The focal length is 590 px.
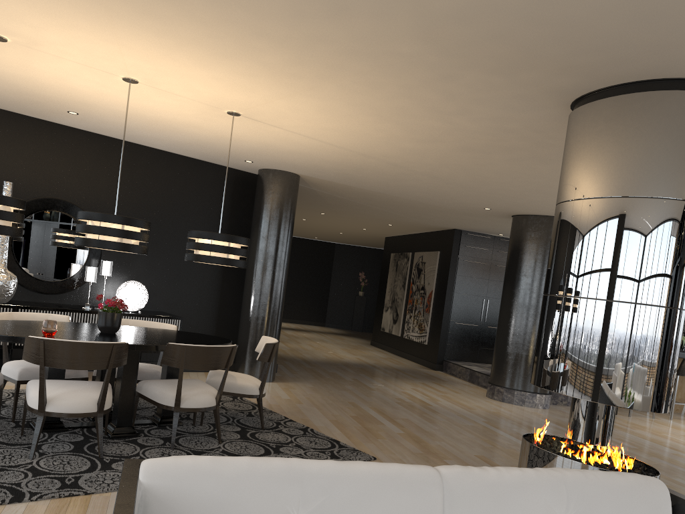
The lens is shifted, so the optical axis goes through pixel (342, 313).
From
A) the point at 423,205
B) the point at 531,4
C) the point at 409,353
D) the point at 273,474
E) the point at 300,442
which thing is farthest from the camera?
the point at 409,353

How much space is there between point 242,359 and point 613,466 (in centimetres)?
509

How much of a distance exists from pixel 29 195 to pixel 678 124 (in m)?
6.08

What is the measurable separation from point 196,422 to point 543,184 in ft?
14.2

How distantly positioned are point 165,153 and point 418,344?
6747 millimetres

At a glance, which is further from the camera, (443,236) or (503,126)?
(443,236)

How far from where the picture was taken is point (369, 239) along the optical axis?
1625 cm

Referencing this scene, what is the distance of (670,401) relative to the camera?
11.0 ft

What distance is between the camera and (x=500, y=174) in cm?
615

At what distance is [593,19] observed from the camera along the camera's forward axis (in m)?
2.72

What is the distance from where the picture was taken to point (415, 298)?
1251 centimetres

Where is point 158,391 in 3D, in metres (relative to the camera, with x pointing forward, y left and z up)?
(4.46, 1.39, -0.59)

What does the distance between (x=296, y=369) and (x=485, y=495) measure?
7.34 meters

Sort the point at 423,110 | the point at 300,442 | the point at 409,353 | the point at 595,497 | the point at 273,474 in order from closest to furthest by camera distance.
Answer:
the point at 273,474
the point at 595,497
the point at 423,110
the point at 300,442
the point at 409,353

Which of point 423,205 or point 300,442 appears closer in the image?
point 300,442

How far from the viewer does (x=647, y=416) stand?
9.02m

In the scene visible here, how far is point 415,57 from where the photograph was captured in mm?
3427

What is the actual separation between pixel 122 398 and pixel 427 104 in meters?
3.14

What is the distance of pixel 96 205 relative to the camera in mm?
6795

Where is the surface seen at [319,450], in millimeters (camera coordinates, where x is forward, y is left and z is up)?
(4834, 189, -1117)

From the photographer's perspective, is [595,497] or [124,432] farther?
[124,432]

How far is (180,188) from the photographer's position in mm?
7398

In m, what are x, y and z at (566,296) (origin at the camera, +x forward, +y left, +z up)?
(3.61, -1.37, 0.11)
